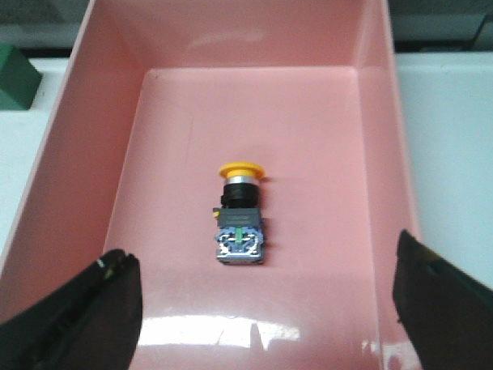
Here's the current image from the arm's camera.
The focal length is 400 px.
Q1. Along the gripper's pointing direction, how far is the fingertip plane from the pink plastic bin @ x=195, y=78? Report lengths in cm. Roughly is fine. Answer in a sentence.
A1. Counting only the direction the gripper points, the pink plastic bin @ x=195, y=78 is ahead of the jaw tips by 31 cm.

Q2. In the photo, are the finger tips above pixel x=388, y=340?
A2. Yes.

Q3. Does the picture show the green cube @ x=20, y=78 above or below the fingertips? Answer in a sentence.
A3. The green cube @ x=20, y=78 appears above the fingertips in the picture.

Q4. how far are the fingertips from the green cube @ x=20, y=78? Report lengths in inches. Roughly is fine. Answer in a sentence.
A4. Measured at the fingertips, my distance to the green cube @ x=20, y=78 is 15 in.

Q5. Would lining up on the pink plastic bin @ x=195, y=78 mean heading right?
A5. no

